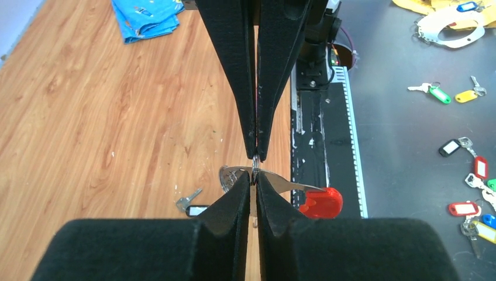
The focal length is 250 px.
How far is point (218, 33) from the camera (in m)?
0.095
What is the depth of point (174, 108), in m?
0.547
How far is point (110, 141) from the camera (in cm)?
51.4
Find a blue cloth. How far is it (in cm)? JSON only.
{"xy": [147, 19], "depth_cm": 64.8}
